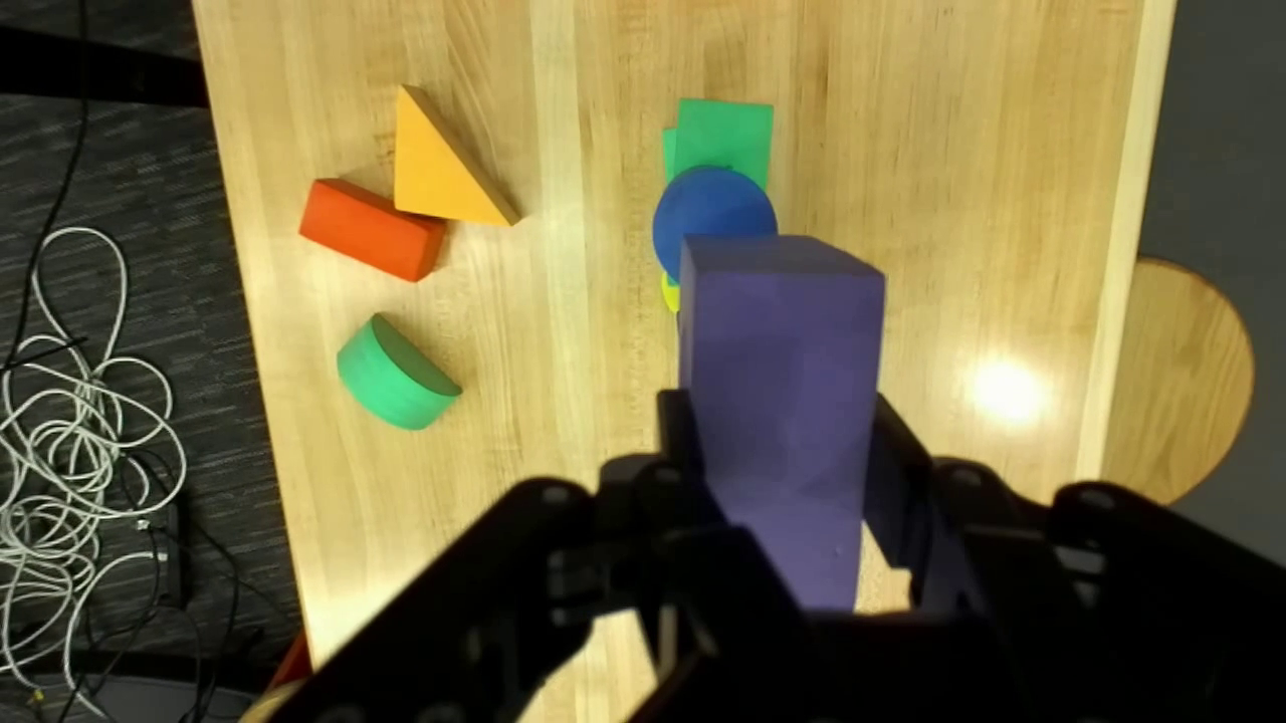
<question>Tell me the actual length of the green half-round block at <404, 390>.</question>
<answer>75 mm</answer>
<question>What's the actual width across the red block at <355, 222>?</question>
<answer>42 mm</answer>
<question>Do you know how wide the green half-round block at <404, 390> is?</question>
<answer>50 mm</answer>
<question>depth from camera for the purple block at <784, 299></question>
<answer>154 mm</answer>
